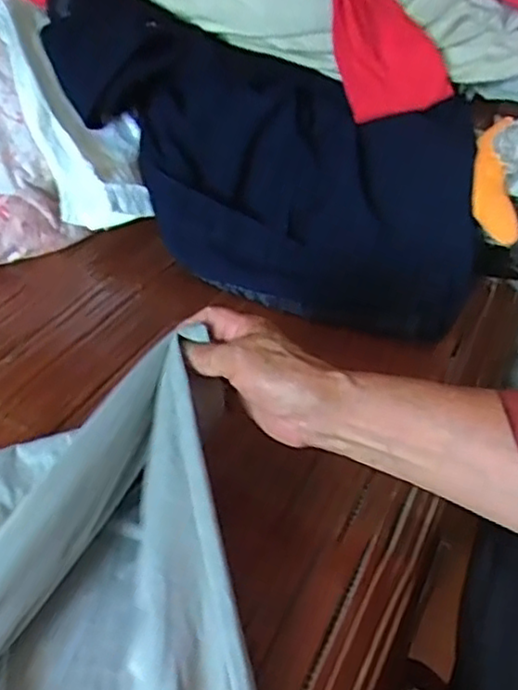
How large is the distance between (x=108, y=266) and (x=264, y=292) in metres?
0.186

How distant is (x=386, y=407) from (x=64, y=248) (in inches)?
19.62

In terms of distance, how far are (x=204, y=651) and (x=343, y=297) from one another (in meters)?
0.436

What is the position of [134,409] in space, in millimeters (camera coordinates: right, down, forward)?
(-86, 45, 461)

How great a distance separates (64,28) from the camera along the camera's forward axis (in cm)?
72.0

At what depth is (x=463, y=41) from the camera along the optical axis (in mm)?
754

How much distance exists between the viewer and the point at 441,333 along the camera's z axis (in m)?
0.755

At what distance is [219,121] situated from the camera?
2.391ft

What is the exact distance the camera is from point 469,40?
0.755m

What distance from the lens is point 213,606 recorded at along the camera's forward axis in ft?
1.289

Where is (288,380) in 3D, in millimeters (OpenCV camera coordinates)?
(19, 23, 433)

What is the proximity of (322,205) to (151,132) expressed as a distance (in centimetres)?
20.2

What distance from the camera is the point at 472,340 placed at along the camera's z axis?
76.3cm

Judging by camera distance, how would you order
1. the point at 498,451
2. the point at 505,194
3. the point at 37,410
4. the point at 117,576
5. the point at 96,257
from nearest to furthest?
1. the point at 498,451
2. the point at 117,576
3. the point at 37,410
4. the point at 505,194
5. the point at 96,257

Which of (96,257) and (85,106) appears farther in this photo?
(96,257)

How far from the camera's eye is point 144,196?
735 mm

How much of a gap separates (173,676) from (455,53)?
0.683 meters

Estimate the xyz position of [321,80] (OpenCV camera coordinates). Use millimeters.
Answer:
(69, -292, 761)

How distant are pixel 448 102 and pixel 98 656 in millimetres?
633

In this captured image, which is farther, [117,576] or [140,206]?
[140,206]

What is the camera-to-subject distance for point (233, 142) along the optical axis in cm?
73.3

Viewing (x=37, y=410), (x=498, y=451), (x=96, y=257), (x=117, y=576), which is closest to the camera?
(x=498, y=451)

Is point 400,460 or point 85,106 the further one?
point 85,106
